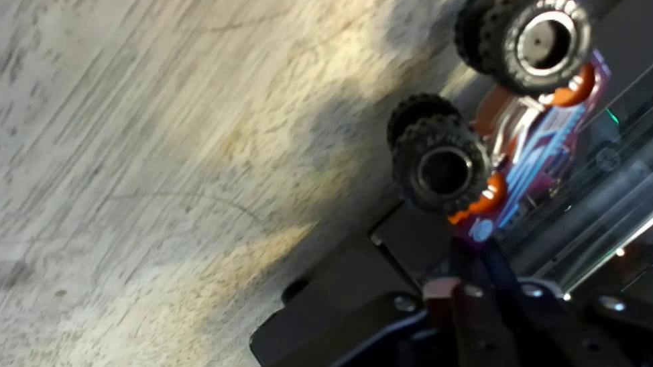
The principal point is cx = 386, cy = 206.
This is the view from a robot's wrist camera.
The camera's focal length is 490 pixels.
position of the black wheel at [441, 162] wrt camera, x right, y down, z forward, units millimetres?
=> [15, -13, 138]
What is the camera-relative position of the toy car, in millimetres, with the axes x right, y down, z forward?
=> [27, -11, 140]
